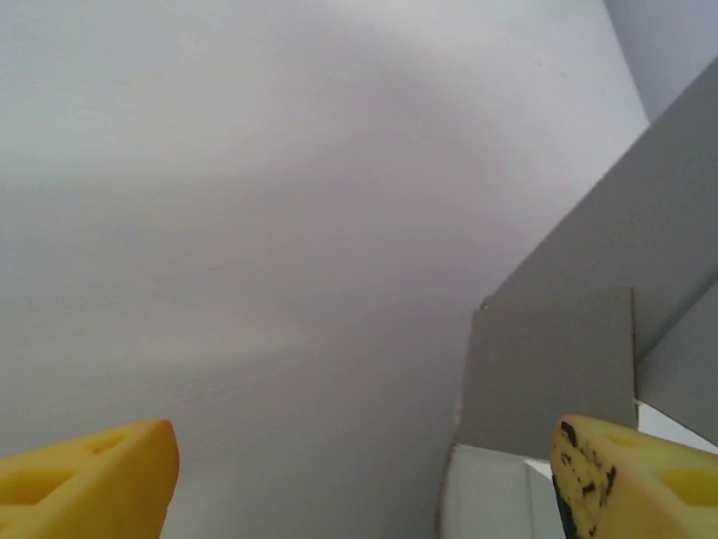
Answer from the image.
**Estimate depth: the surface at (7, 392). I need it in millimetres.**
About 111 millimetres.

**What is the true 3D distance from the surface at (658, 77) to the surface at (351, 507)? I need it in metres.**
Somewhere around 0.749 metres.

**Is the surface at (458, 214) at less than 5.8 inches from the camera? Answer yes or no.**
no

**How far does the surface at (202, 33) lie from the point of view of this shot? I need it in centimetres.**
18.0 centimetres or so.

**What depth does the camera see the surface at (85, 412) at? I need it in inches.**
It's 4.7 inches away.

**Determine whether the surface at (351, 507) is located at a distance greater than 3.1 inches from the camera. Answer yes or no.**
yes

